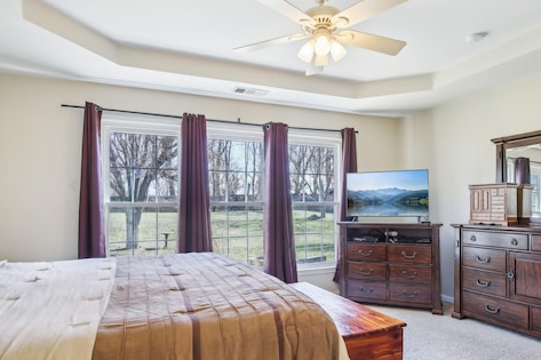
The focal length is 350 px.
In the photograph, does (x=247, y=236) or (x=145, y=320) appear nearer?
(x=145, y=320)

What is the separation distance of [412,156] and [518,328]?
2474 millimetres

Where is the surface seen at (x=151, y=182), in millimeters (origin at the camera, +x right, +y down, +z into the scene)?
(-1290, 34, 3877)

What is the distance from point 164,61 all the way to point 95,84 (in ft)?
2.72

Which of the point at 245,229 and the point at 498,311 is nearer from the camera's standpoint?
the point at 498,311

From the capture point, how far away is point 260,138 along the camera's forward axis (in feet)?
14.3

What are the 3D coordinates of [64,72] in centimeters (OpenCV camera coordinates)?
(-191, -99, 339)

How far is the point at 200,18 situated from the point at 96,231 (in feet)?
7.05

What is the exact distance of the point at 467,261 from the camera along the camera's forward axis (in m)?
3.49

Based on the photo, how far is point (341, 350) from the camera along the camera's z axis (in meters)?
1.40

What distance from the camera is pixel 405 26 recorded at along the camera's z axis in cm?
288

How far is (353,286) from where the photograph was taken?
408cm

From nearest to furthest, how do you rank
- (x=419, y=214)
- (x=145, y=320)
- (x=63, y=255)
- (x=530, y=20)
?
(x=145, y=320) → (x=530, y=20) → (x=63, y=255) → (x=419, y=214)

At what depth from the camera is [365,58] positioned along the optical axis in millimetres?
3480

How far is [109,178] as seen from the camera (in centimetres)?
374

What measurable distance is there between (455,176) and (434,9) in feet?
7.66

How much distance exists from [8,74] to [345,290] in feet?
13.4

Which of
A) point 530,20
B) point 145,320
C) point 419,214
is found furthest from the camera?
point 419,214

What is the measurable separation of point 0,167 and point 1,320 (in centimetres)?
254

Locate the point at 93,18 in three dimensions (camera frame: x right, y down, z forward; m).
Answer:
(-1.34, -1.22, 2.79)

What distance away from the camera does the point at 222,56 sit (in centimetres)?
347

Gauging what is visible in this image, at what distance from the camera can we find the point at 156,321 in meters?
1.29
